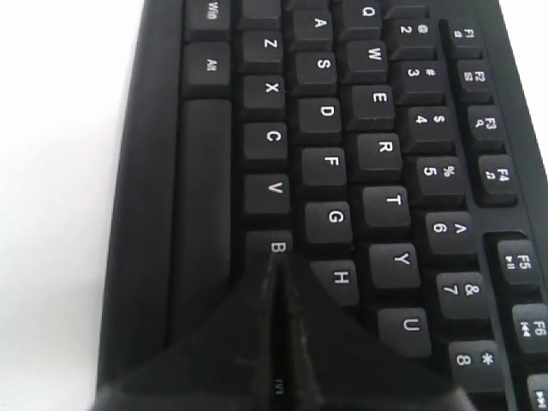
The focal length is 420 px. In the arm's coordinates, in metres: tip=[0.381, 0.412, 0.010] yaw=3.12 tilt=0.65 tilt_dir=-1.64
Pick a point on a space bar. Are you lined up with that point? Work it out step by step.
Space bar: pixel (204, 215)
Spot straight below the gripper: (277, 307)
Gap right in the image ≈ -0.024 m
Gap up in the image ≈ 0.027 m
Image right, in the arm's axes = (cos(yaw), sin(yaw)) = (cos(3.12), sin(3.12)) = (-1.000, 0.022)
Image up, in the arm's axes = (-sin(yaw), cos(yaw)) = (-0.022, -1.000)
Move = gap right * image right + gap up * image up = -0.024 * (-1.000, 0.022) + 0.027 * (-0.022, -1.000) = (0.023, -0.028) m
New position = tip + move = (0.381, 0.412) + (0.023, -0.028) = (0.404, 0.384) m
Distance to move = sqrt(0.023^2 + (-0.028)^2) = 0.036 m
Lined up (within 0.02 m)? 0.036 >= 0.02, so no
